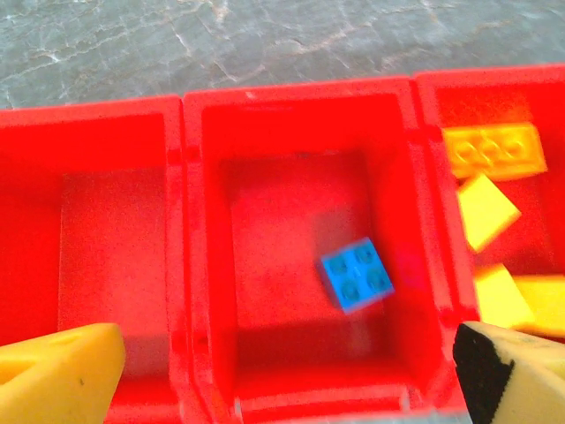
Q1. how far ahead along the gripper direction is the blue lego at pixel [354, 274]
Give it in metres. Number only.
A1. 0.095

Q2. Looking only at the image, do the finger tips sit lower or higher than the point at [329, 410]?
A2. higher

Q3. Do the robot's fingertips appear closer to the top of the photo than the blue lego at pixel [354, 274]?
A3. no

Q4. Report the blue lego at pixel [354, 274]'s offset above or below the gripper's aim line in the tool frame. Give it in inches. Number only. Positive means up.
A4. -1.8

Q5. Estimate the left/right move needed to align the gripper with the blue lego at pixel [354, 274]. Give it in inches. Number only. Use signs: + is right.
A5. +1.6

